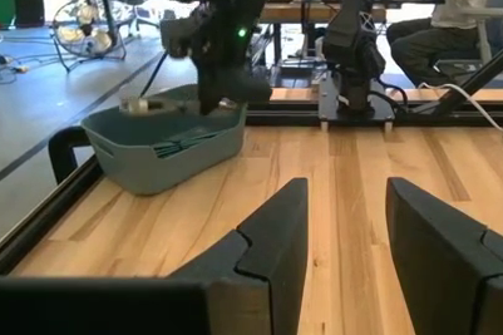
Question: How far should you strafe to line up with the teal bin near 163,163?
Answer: Left 0.195 metres

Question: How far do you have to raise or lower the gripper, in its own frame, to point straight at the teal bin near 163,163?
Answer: Down 0.157 metres

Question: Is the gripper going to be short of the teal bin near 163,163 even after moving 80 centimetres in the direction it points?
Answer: No

